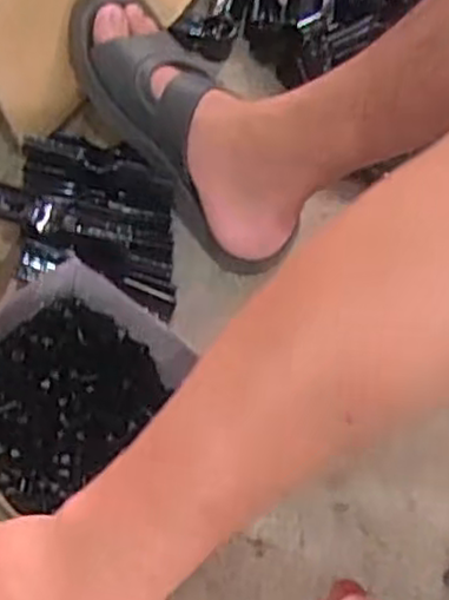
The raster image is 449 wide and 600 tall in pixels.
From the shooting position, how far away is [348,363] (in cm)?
31.1

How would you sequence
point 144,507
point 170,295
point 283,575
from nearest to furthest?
point 144,507
point 283,575
point 170,295

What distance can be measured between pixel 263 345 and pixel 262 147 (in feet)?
1.123

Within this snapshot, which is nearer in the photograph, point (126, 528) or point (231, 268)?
point (126, 528)

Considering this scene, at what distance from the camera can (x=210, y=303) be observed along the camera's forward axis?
72.0 centimetres

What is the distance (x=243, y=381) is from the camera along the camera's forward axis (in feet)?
1.095

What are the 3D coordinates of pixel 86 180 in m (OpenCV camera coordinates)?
(-0.118, -0.102, 0.711)

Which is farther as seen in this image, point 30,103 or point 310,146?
point 30,103

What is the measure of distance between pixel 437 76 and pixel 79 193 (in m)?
0.311

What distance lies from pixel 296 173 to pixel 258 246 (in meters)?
0.076

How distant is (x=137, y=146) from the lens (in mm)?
722

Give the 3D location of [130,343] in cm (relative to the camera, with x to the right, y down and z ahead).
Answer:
(-7.3, 3.3, 63.5)

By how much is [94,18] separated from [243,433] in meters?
0.497

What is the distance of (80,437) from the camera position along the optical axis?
0.615 metres

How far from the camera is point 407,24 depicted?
1.880 feet

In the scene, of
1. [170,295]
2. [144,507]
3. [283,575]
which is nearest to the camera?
[144,507]

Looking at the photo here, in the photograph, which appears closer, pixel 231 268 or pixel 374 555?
pixel 374 555

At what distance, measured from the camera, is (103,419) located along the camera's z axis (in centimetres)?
62.0

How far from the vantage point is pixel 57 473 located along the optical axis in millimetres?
604

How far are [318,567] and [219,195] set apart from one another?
29.6cm

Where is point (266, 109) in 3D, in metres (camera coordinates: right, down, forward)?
(0.031, -0.144, 0.644)

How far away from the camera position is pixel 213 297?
2.373ft

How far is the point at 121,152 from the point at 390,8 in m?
0.280
